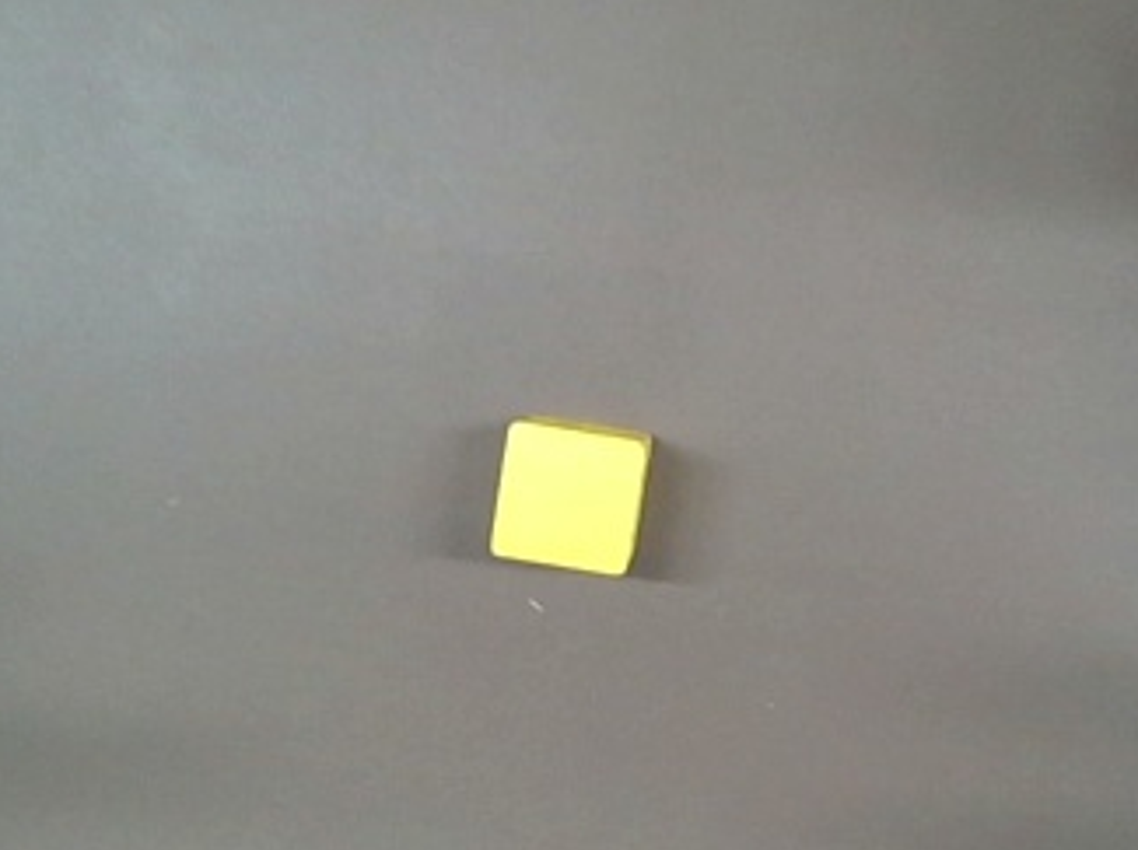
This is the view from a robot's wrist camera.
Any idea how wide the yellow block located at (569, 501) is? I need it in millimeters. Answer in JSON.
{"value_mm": 51}
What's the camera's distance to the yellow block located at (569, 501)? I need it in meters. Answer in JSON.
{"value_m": 0.486}
